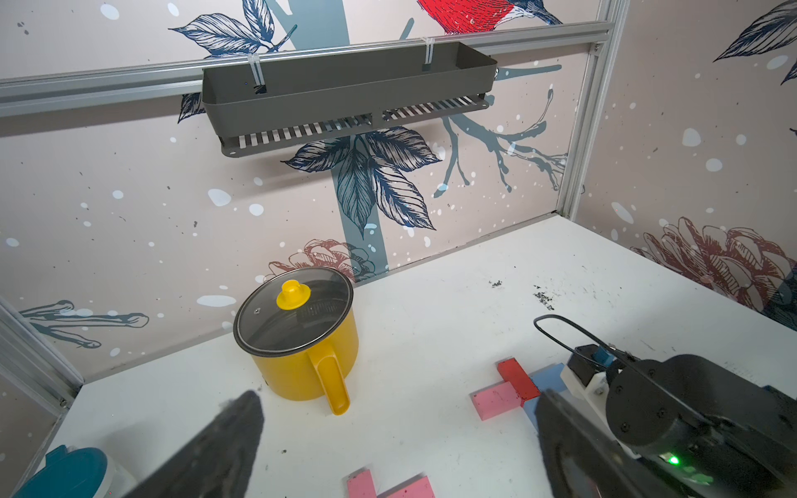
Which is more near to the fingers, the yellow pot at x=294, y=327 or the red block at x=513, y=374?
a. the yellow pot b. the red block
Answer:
a
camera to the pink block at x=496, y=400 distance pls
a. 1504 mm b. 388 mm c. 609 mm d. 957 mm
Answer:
b
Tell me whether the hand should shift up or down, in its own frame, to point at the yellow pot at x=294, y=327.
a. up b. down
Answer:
b
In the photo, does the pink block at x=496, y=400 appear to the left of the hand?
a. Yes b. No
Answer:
b
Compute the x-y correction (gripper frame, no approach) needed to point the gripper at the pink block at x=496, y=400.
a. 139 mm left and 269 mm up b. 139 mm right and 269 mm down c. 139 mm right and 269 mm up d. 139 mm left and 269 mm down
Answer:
b
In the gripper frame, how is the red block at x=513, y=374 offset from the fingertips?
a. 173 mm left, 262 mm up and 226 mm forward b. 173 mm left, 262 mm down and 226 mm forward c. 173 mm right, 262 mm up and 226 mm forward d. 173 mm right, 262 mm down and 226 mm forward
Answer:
d
